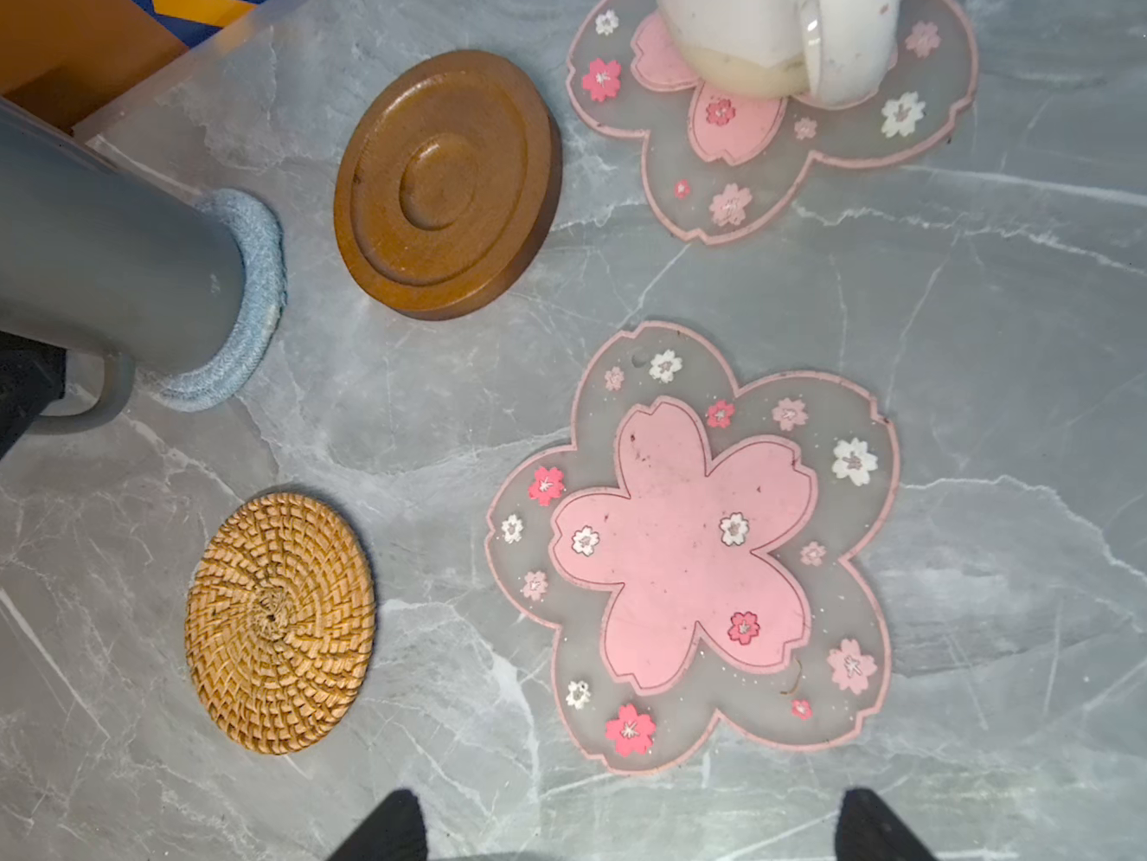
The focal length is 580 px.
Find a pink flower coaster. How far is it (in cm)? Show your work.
Location: (762, 162)
Endpoints: (577, 114), (961, 114)
Size in pixels = 961 − 577 = 384 px
True size ≈ 14.3 cm
Depth = focal length × true size ÷ size in pixels = 580 × 14.3 ÷ 384 = 21.6 cm
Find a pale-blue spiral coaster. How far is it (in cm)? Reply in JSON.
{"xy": [259, 280], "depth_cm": 28.3}
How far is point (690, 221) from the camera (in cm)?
22.3
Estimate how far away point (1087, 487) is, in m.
0.18
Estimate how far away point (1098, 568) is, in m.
0.17
